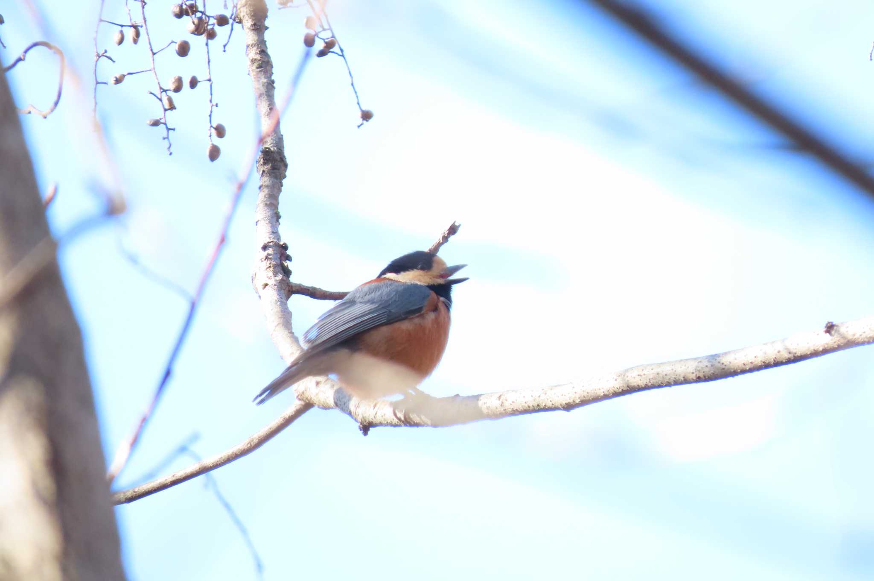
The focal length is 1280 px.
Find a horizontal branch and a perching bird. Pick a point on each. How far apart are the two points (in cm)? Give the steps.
Horizontal branch: pixel (215, 459), depth ≈ 56.8 cm
Perching bird: pixel (380, 331), depth ≈ 68.7 cm
Difference in the image plane ≈ 8.6 cm
Depth difference = 68.7 − 56.8 = 11.9 cm
Distance = √(difference in the image plane² + depth difference²) = √(8.6² + 11.9²) = 14.7 cm
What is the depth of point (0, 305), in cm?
33.9
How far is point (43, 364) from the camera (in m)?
0.340
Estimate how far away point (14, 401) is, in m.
0.338
